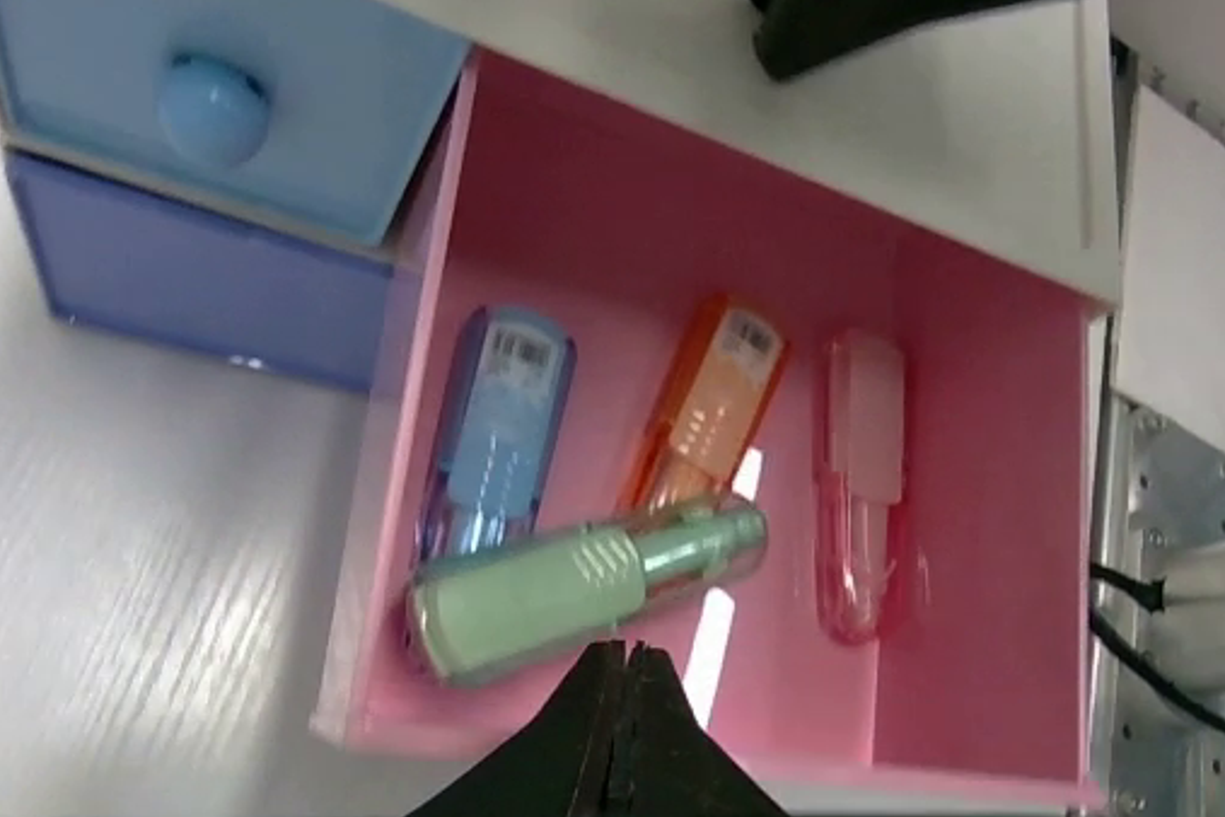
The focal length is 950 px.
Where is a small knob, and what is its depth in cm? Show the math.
Location: (216, 107)
Edge pixels: (201, 162), (225, 63)
Size in pixels = √((225 − 201)² + (162 − 63)²) = 102 px
Actual size ≈ 1.8 cm
Distance from the camera = focal length × actual size / size in pixels = 950 × 1.8 / 102 = 16.8 cm
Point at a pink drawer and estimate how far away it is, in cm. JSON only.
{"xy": [576, 209], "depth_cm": 22.8}
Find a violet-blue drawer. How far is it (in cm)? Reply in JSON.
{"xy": [141, 264], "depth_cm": 22.5}
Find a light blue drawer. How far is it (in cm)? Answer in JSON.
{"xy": [271, 90], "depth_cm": 16.9}
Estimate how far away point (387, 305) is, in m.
0.224
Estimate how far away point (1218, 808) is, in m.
0.426
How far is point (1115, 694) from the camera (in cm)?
41.0
